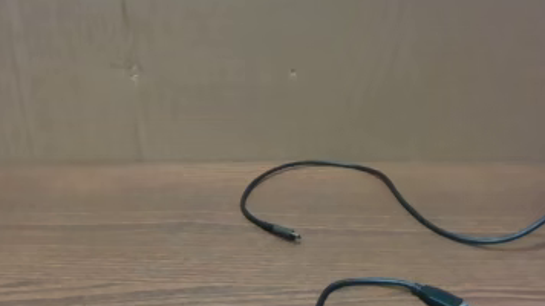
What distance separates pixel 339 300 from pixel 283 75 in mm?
300

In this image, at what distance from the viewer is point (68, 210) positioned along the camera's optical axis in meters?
0.52

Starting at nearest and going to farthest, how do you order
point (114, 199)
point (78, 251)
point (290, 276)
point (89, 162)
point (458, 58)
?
point (290, 276) → point (78, 251) → point (114, 199) → point (458, 58) → point (89, 162)

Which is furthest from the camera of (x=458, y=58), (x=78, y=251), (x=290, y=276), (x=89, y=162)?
(x=89, y=162)

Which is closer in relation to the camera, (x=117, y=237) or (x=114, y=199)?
(x=117, y=237)

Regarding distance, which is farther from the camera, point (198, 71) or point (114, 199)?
point (198, 71)

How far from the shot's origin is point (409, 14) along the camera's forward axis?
1.888 feet

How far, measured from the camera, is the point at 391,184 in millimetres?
570

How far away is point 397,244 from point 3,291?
347mm

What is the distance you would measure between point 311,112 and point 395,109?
0.10 meters

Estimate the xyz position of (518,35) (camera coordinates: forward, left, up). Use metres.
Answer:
(0.584, -0.271, 0.129)

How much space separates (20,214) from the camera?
0.51 m

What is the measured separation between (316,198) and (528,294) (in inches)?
8.72

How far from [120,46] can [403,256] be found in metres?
0.40

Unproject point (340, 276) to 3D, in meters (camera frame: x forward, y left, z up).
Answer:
(0.416, -0.056, -0.103)

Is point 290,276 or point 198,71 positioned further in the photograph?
point 198,71

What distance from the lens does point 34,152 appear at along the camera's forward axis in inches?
25.17

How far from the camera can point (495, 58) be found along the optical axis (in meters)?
0.59

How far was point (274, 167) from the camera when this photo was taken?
61.5 centimetres

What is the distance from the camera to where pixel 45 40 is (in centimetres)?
58.7

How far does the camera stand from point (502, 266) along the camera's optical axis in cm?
42.9

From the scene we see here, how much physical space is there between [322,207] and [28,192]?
0.34m

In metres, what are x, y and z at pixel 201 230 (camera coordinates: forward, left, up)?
(0.484, 0.071, -0.077)
